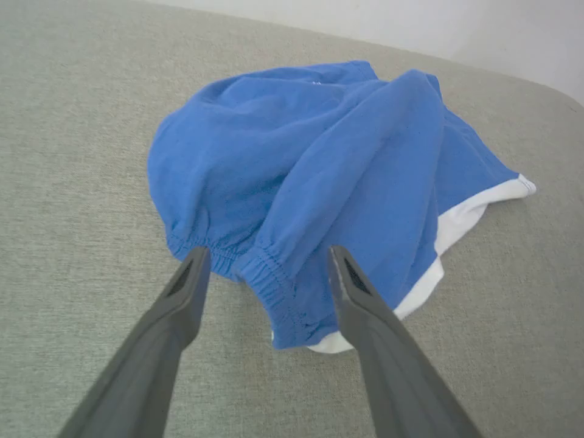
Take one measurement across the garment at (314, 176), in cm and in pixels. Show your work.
Real size ≈ 21.4 cm
Endpoints: (225, 79), (425, 298)
Apparent size = √((425 − 225)² + (298 − 79)²) = 297 px
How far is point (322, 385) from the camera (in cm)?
17.9
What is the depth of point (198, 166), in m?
0.161
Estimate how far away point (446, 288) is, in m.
0.224
